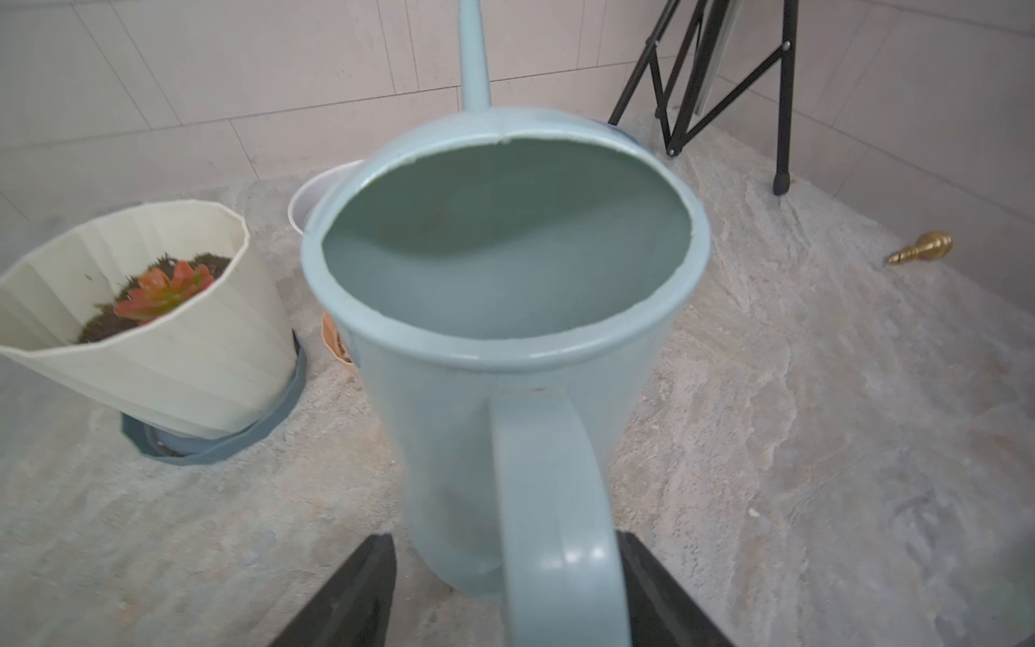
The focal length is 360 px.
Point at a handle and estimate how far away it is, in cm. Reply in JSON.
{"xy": [558, 551], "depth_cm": 5.3}
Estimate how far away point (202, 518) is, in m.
0.24
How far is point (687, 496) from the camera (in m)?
0.24
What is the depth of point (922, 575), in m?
0.22
